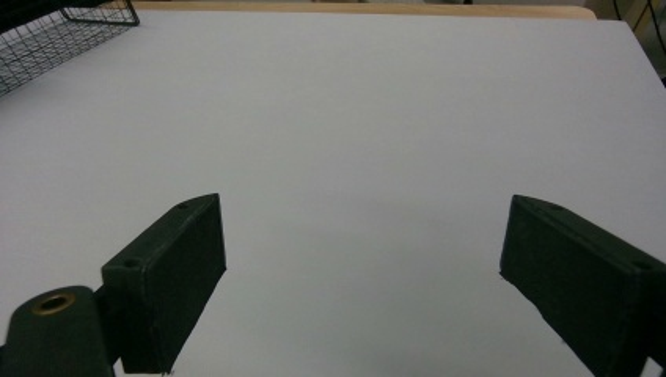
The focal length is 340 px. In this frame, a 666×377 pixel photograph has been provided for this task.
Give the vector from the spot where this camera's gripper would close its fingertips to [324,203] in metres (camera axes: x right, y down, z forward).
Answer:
(-0.013, 0.000, 0.096)

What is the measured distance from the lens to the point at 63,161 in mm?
262

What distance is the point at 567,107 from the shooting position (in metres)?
0.255

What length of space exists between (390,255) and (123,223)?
0.164 meters

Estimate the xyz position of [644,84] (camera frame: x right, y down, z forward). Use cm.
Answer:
(24.7, -8.3, 26.8)

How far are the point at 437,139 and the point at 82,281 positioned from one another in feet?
0.771

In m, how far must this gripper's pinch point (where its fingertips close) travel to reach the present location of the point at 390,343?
0.071

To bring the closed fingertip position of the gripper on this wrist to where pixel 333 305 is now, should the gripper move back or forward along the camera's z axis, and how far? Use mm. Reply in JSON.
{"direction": "forward", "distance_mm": 50}

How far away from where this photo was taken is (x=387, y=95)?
288 mm

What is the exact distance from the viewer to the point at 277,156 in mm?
244

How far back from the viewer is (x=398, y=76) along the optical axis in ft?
1.013

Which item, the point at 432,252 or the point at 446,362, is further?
the point at 432,252

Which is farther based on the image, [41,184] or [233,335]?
[41,184]

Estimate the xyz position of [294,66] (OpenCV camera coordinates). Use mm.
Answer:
(-37, -122, 339)

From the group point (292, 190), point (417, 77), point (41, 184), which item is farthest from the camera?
point (417, 77)

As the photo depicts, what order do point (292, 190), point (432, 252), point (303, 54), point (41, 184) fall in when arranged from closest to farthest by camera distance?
point (432, 252)
point (292, 190)
point (41, 184)
point (303, 54)

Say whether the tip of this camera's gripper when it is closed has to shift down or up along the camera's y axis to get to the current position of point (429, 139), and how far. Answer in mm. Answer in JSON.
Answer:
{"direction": "up", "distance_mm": 44}

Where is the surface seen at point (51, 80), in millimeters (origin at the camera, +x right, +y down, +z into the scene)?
(-305, -118, 367)

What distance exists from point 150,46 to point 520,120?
414 mm

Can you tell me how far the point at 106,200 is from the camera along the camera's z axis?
8.94 inches

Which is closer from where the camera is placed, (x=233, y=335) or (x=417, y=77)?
(x=233, y=335)

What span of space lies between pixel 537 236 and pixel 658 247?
141mm

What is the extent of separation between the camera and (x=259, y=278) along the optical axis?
0.176m

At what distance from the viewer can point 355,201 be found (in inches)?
8.16

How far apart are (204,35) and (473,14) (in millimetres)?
338

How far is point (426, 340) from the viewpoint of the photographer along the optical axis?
148 mm

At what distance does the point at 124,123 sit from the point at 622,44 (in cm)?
45.6
